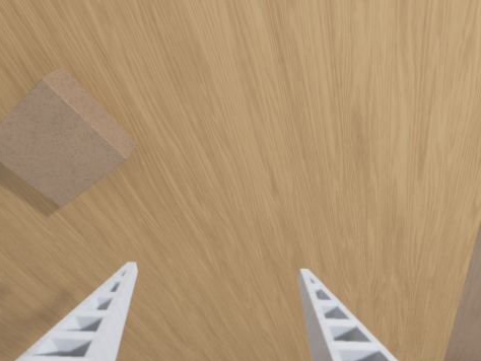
The straight-line distance between the gripper tips and the box at pixel <60, 139> is 21.4cm.
The scene depth at the spot at pixel <239, 215> is 35.2cm.
Only counting the approach direction, the spot at pixel <428, 65> is forward of the fingertip plane by 18.2cm.
The approach depth from the fingertips to the spot at pixel <374, 22> is about 18.2cm.
